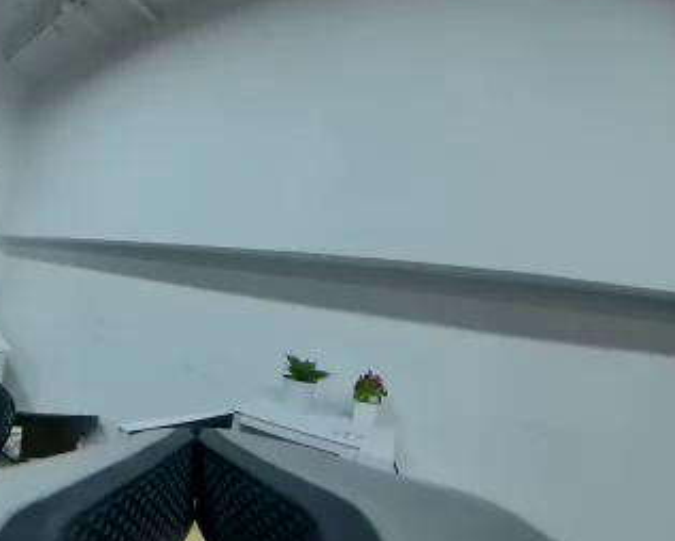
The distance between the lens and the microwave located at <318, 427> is 84.3 cm.
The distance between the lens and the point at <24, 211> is 150.0 cm.
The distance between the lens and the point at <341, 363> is 112.6 cm.
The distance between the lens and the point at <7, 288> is 160.8 cm.
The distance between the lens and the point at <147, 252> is 137.7 cm.
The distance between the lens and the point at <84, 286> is 142.2 cm.
